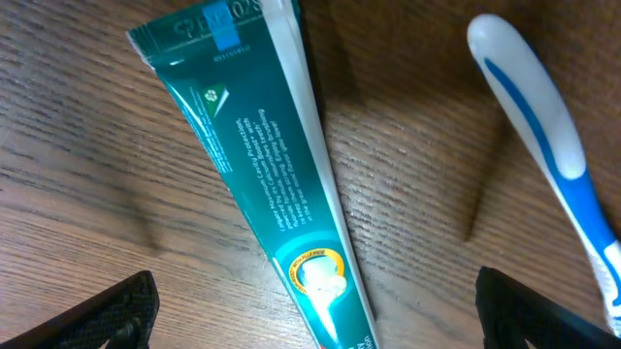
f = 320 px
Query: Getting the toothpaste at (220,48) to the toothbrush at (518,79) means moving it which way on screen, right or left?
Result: right
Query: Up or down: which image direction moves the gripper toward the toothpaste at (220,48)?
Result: up
